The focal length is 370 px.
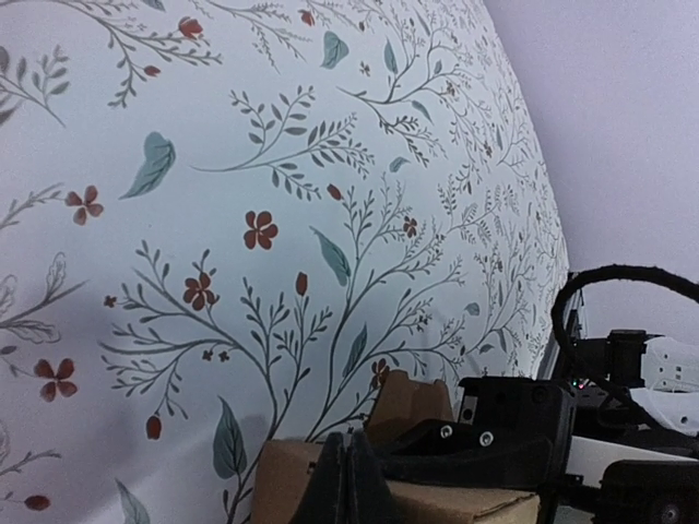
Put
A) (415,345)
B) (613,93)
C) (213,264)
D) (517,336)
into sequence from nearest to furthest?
(213,264), (415,345), (517,336), (613,93)

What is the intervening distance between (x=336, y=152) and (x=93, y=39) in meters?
0.125

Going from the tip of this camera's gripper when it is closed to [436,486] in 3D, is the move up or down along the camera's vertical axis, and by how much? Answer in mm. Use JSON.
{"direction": "down", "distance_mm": 20}

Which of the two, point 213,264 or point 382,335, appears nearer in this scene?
point 213,264

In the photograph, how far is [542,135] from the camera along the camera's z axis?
1.849 feet

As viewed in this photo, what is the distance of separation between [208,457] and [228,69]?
0.511 ft

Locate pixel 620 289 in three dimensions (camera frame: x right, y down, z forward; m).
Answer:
(0.542, 0.065, 0.596)

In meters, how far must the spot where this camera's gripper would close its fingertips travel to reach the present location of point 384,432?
0.092

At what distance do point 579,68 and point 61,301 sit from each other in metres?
0.688

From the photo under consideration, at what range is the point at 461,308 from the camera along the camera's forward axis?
25.5 cm

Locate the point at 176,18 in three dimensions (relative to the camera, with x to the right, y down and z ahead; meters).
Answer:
(-0.072, -0.101, 0.124)

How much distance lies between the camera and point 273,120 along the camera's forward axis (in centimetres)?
15.7

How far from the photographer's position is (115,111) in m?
0.106

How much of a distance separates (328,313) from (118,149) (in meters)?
0.110

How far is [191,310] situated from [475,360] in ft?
0.713

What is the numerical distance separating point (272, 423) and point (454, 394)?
0.482 ft

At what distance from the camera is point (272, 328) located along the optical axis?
5.66 inches

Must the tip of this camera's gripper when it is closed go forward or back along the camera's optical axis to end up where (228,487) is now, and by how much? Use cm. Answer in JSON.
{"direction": "forward", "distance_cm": 2.5}

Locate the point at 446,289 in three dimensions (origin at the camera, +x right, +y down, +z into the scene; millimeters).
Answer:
(67, 22, 242)

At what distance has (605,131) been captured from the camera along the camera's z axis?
491mm

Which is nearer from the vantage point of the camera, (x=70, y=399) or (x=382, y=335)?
(x=70, y=399)

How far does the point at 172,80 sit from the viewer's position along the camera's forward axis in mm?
122

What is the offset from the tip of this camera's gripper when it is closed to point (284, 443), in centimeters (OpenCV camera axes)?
(-2.4, 1.9, 3.7)

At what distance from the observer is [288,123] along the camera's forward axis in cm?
16.3

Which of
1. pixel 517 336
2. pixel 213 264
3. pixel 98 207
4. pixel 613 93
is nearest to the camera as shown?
pixel 98 207

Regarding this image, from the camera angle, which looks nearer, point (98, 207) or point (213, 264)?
point (98, 207)

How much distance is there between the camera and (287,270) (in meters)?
0.153
